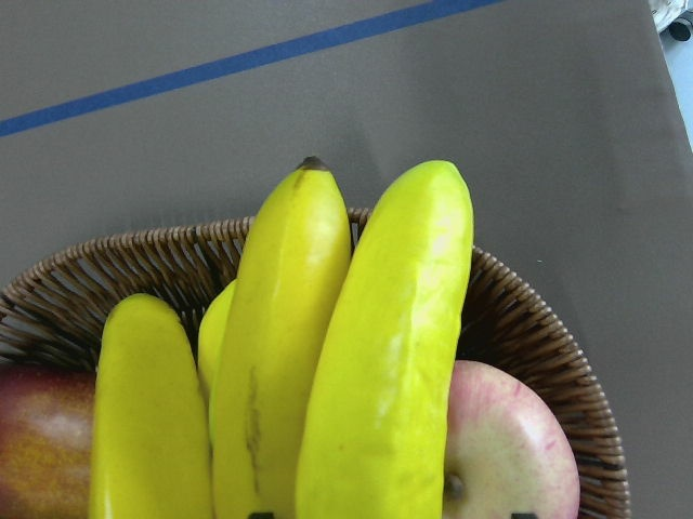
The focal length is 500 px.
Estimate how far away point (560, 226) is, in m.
0.240
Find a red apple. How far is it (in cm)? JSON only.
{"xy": [511, 467], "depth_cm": 15.6}
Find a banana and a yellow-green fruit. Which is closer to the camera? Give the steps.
Banana: at (376, 421), depth ~ 13.2 cm
Yellow-green fruit: at (149, 448), depth ~ 16.9 cm
Compare the depths: 13.2 < 16.9
Answer: banana
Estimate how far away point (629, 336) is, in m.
0.229
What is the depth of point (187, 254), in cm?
23.6
